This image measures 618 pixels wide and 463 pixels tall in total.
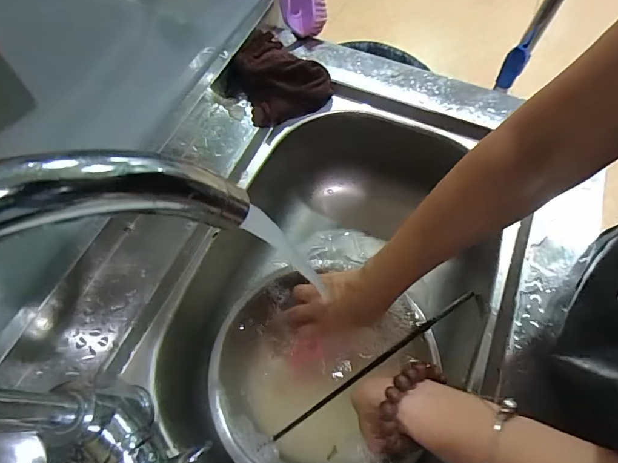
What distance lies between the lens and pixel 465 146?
1.707 feet

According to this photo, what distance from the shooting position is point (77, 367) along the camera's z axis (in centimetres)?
38.4

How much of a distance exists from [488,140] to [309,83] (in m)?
0.27

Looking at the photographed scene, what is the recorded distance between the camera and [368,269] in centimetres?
41.2

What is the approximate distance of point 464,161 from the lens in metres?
0.34

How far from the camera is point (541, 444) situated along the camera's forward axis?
0.844 ft

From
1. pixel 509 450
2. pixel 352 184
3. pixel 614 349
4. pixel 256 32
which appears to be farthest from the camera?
pixel 352 184

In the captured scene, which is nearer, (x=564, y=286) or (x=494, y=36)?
(x=564, y=286)

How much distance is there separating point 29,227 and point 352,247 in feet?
1.33

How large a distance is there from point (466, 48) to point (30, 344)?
5.676 ft

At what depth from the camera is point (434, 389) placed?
1.072 ft

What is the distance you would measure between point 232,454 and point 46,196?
1.069 ft

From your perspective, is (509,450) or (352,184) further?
(352,184)

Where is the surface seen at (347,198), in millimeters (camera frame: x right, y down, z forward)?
(62, -53, 629)

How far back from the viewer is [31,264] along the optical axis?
392mm

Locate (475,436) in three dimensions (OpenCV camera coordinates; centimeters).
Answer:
(11.7, 14.4, 27.6)

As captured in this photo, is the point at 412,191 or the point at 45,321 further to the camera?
the point at 412,191

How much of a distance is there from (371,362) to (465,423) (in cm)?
15.5

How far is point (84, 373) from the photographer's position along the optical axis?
0.38 metres

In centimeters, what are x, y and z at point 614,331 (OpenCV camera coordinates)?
(24.2, 8.0, 30.7)

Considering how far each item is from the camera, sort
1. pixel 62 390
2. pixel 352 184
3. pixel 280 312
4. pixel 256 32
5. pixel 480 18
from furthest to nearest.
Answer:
pixel 480 18 > pixel 352 184 > pixel 256 32 > pixel 280 312 > pixel 62 390

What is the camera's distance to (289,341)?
45.7 cm

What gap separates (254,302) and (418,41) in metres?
1.53
